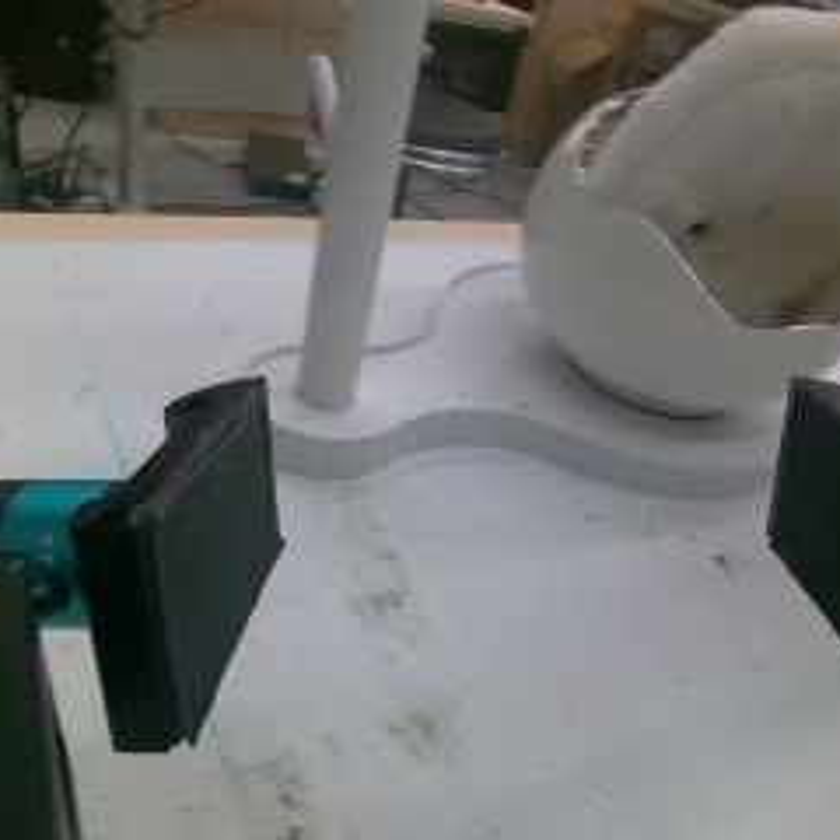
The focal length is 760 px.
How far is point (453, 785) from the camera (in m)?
0.17
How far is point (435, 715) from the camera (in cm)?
18.3
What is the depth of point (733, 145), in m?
0.24
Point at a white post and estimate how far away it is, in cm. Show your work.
Location: (390, 78)
Edges: (327, 196), (389, 208)
Span in the image = sqrt((389 - 327)^2 + (208 - 196)^2) = 63 px
Physical span: about 1.8 cm
Depth = focal length * physical span / span in the image = 760 * 1.8 / 63 = 21.7 cm
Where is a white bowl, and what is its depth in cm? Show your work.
Location: (631, 313)
Edges: (535, 185), (823, 370)
Span in the image = sqrt((823 - 535)^2 + (370 - 185)^2) = 342 px
Physical span: about 12.6 cm
Depth = focal length * physical span / span in the image = 760 * 12.6 / 342 = 28.0 cm
